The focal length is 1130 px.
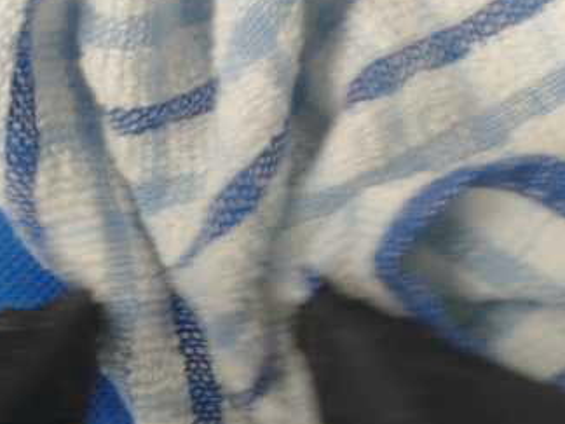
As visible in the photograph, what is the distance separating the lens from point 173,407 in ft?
0.500

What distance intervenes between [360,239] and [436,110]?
0.022 meters

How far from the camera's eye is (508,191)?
0.152 m

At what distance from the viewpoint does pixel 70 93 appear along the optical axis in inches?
5.71

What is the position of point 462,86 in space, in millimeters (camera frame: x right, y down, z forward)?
(24, -17, 156)

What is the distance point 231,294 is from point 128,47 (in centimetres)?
3.4

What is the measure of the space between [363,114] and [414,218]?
0.018 meters

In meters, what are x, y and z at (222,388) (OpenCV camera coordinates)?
(-0.008, 0.024, 0.154)

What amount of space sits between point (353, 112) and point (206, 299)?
0.032 meters

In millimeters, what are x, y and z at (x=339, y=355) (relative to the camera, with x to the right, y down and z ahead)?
(7, 17, 134)

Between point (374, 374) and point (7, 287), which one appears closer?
point (374, 374)

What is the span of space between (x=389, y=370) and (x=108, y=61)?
55 millimetres

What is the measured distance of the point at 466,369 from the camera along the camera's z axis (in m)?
0.115

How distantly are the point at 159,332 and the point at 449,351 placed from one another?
0.044 metres

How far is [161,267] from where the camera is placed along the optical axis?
0.492 feet

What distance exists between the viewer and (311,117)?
15.4 cm

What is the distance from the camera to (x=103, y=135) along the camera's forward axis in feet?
0.485

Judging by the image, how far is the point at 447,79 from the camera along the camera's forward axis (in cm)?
15.6

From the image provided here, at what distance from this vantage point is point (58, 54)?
0.469ft
